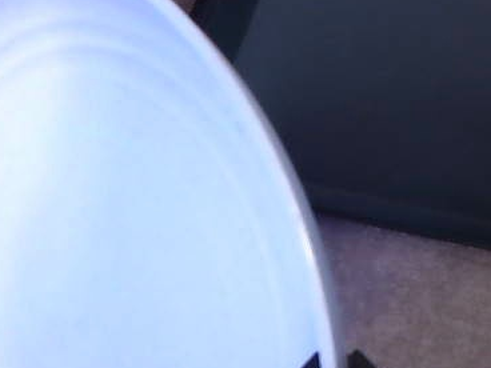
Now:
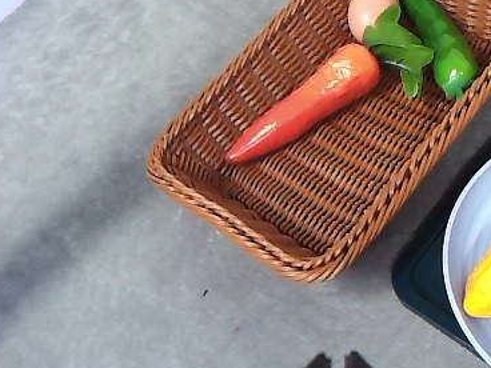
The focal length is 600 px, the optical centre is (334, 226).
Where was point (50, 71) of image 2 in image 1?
out of view
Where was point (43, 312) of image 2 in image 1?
out of view
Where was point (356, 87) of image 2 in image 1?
out of view
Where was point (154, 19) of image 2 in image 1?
out of view
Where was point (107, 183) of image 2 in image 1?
out of view
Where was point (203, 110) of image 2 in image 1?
out of view
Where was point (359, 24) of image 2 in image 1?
out of view
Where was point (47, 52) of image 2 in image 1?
out of view
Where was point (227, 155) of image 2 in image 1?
out of view
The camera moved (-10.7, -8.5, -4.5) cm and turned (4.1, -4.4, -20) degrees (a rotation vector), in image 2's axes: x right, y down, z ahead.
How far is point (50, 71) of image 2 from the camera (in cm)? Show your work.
Match in image 1: out of view, so can't triangulate
Depth: about 64.5 cm
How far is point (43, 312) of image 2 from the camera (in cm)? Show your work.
Match in image 1: out of view, so can't triangulate
Depth: about 48.5 cm
